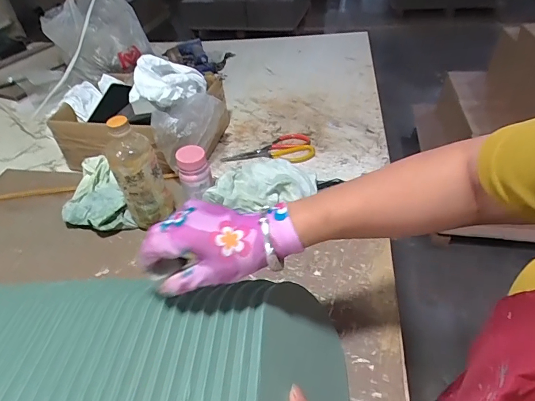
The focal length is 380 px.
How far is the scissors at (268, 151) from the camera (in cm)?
80.9
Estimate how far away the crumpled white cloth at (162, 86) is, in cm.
76.5
